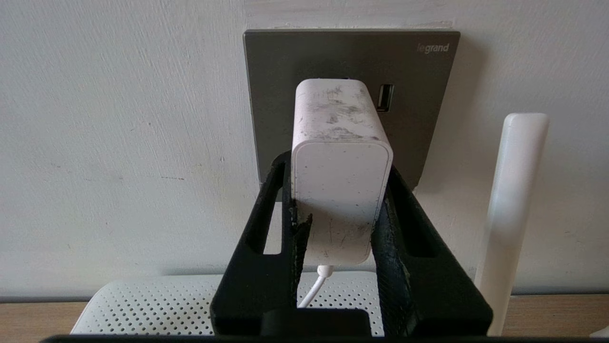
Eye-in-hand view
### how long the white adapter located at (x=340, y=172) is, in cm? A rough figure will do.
7 centimeters

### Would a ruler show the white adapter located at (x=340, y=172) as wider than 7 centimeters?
no

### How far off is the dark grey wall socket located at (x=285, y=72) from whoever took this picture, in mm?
129 millimeters

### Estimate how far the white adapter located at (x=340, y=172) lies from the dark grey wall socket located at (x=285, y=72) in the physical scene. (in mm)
58 millimeters

